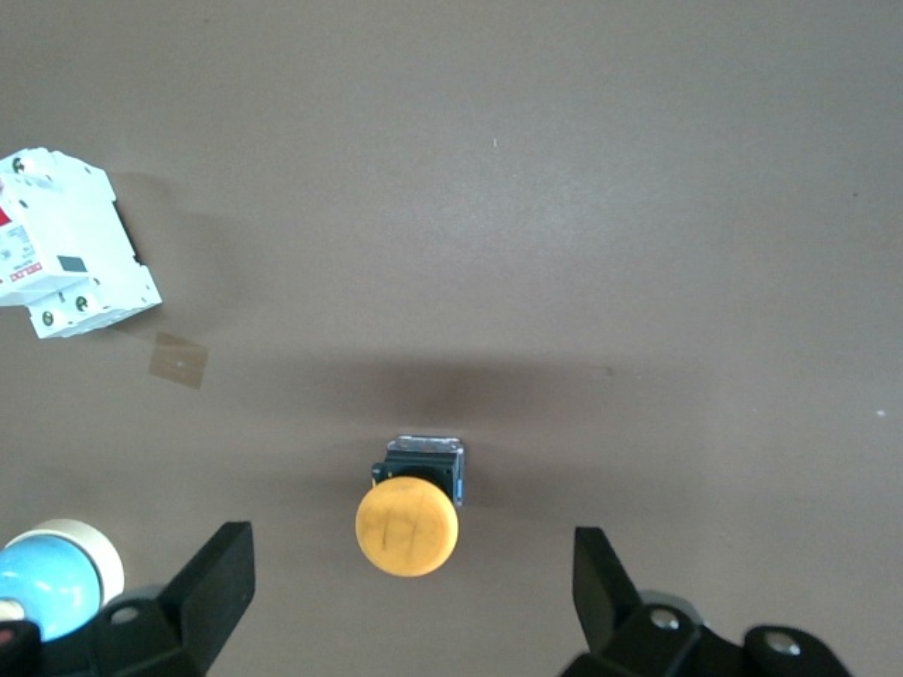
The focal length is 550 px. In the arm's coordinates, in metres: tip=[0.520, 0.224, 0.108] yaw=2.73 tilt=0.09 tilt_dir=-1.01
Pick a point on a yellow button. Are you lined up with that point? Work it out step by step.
Yellow button: at (405, 525)
Spot straight below the gripper: (433, 492)
Error right in the picture: about -0.011 m
Error up in the picture: about -0.012 m
Picture right, in the arm's axes = (cos(yaw), sin(yaw)) = (cos(2.73), sin(2.73)) = (-0.916, 0.400)
Picture up, in the arm's axes = (-sin(yaw), cos(yaw)) = (-0.400, -0.916)
Move = error right * picture right + error up * picture up = -0.011 * (-0.916, 0.400) + (-0.012) * (-0.400, -0.916) = (0.015, 0.007) m
Goal = tip + move = (0.520, 0.224) + (0.015, 0.007) = (0.535, 0.231) m
Length of the move = sqrt(0.015^2 + 0.007^2) = 0.017 m
Lined up (within 0.02 m)? 0.017 < 0.02, so yes
